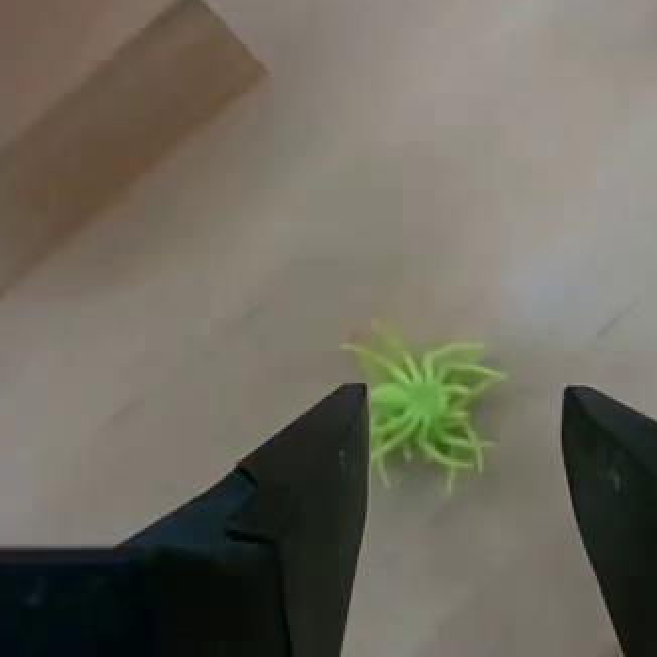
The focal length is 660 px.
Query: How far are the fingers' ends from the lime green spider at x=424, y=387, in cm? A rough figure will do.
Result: 3cm
